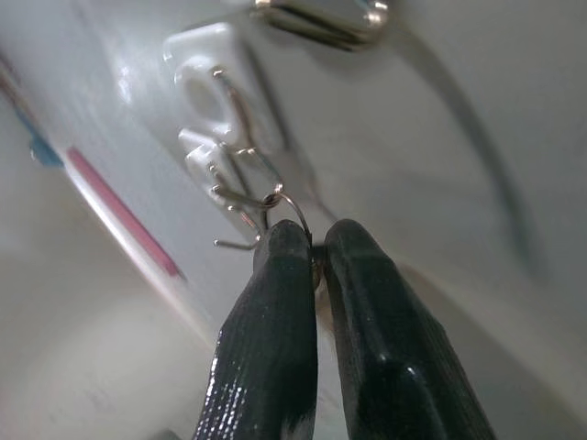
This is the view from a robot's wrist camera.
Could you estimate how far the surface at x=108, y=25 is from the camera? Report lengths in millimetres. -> The depth is 169 millimetres.
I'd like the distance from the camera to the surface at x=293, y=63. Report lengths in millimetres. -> 83 millimetres from the camera.
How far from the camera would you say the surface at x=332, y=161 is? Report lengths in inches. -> Depth: 4 inches.
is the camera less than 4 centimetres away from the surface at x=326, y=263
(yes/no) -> No
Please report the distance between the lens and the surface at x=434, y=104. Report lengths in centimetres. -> I'd estimate 7 centimetres.
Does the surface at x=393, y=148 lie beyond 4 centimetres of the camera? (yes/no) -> Yes
